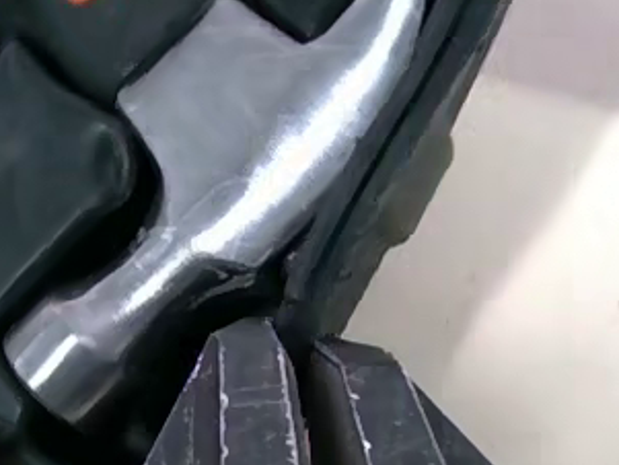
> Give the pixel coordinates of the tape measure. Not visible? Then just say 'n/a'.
n/a
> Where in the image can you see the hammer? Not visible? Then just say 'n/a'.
(266, 147)
